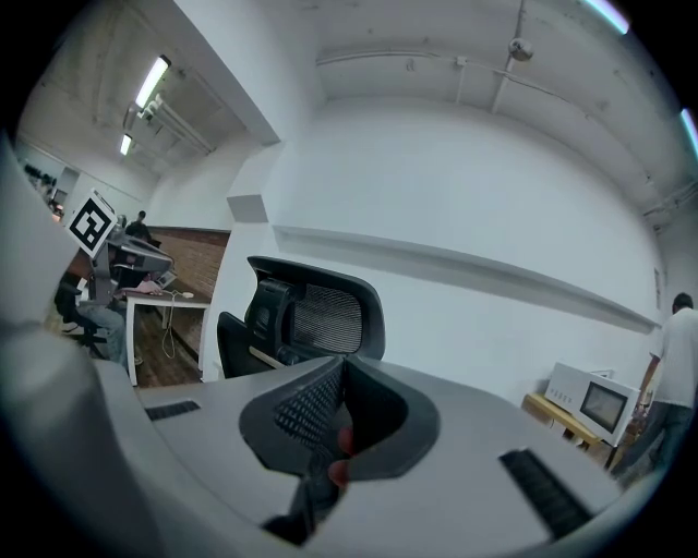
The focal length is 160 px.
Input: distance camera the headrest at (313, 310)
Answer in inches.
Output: 10.8 in.
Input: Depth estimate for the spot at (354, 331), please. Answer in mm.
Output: 272 mm.
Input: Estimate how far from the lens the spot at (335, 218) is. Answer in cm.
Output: 101.3 cm.
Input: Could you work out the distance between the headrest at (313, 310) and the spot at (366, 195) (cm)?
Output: 93.9 cm.
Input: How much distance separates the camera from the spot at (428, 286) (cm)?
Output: 98.4 cm.
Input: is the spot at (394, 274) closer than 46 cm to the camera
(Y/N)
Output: N.
